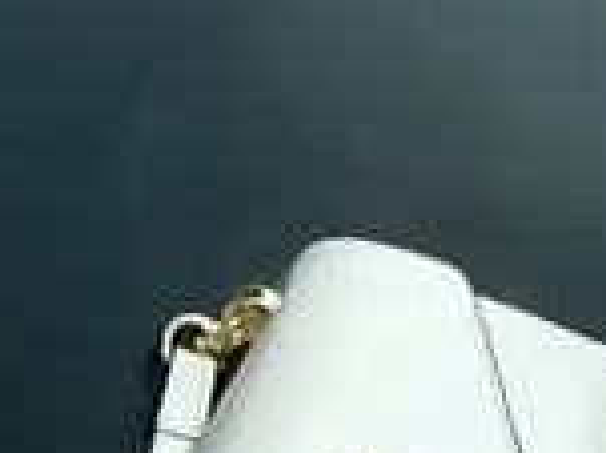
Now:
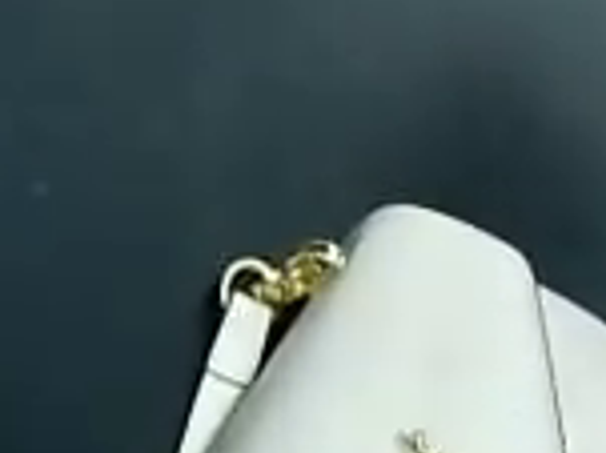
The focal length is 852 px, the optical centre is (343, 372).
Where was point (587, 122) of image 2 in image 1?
[526, 129]
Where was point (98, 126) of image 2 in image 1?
[31, 203]
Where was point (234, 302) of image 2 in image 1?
[177, 358]
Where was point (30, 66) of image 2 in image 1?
out of view
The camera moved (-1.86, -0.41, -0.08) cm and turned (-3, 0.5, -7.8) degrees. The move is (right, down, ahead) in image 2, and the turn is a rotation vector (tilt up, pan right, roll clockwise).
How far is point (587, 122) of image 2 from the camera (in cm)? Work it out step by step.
Same point in image 1: (526, 129)
Lens distortion: too large to triangulate
Depth: about 43.0 cm
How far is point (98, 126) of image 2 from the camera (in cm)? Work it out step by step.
Same point in image 1: (31, 203)
Lens distortion: too large to triangulate
Depth: about 29.8 cm
